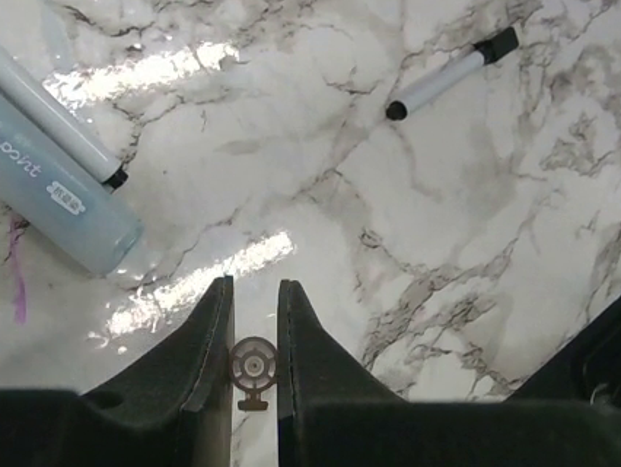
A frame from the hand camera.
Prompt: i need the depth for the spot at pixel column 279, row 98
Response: It's 239 mm away.

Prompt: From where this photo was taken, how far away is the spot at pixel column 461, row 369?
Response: It's 309 mm away.

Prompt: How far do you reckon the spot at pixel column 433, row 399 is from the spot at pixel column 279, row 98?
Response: roughly 170 mm

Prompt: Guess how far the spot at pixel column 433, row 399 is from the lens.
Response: Estimated at 296 mm.

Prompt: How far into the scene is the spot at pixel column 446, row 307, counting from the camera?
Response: Roughly 302 mm from the viewpoint.

